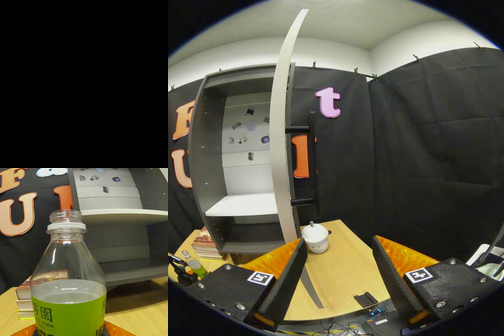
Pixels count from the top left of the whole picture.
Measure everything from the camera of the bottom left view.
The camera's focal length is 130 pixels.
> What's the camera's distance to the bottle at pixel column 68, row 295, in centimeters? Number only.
8.1
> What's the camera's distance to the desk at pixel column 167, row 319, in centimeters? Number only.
25.7
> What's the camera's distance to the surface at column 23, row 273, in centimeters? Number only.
76.3
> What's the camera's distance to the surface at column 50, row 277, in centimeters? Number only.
8.7
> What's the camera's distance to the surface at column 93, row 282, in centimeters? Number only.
9.2
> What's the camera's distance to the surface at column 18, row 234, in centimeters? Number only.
74.1
